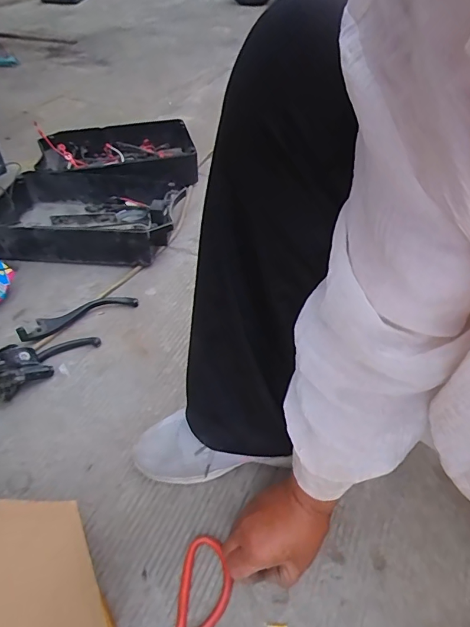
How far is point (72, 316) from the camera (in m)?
0.693
